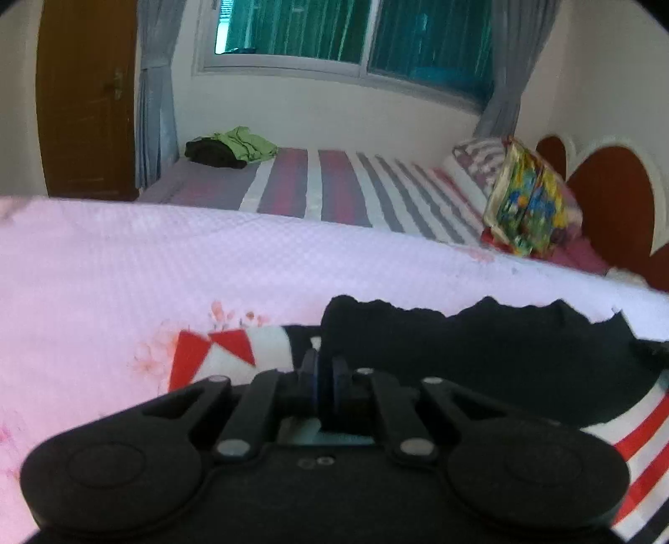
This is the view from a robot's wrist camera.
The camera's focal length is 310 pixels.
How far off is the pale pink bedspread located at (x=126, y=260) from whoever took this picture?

From the lens, the pale pink bedspread located at (x=126, y=260) is about 0.219 m away.

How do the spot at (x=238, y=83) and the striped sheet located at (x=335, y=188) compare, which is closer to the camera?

Depth-wise, of the spot at (x=238, y=83) and the striped sheet located at (x=335, y=188), the nearer is the striped sheet located at (x=335, y=188).

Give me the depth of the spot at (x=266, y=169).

The spot at (x=266, y=169) is at a depth of 1.154 m.

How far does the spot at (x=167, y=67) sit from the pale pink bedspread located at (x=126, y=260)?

The real-world distance between the pale pink bedspread located at (x=126, y=260) and the spot at (x=167, y=67) is approximately 1.497 m.

